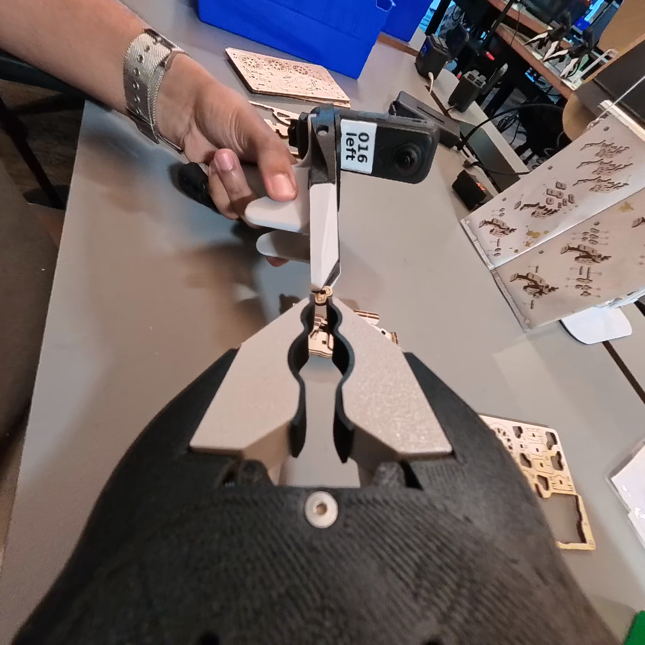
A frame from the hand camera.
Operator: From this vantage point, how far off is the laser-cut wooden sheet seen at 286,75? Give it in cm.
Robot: 39.3 centimetres
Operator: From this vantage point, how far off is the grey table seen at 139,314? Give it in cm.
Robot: 18.5 centimetres
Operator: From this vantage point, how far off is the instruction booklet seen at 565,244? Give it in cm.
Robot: 30.2 centimetres
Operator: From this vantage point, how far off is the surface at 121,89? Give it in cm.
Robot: 19.5 centimetres
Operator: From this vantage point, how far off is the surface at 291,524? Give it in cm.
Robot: 4.8 centimetres
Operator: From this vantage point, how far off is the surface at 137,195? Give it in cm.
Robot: 22.7 centimetres
